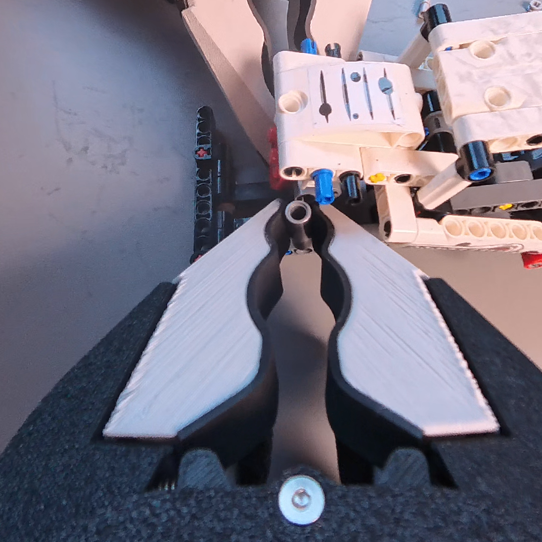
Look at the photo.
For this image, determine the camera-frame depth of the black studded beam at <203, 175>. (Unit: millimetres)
Estimated at 174 mm.
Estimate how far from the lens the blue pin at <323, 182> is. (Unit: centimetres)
Its depth is about 10.3 cm.
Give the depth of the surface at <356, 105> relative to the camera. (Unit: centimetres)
Around 10.3 cm.
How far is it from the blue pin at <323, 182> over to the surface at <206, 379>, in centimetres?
Close to 5.8 cm.
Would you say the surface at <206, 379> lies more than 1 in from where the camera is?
Yes
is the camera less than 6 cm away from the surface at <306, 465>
No
